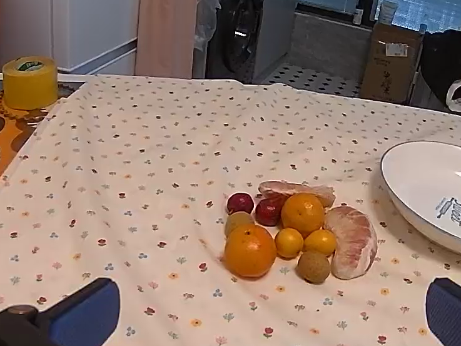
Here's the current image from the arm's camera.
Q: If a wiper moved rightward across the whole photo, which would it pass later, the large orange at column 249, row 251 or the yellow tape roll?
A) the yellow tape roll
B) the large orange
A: B
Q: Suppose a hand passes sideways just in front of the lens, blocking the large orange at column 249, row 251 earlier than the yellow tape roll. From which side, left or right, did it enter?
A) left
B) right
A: B
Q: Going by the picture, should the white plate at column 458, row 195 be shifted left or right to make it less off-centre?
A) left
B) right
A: A
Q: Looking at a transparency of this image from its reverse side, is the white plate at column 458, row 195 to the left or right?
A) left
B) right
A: A
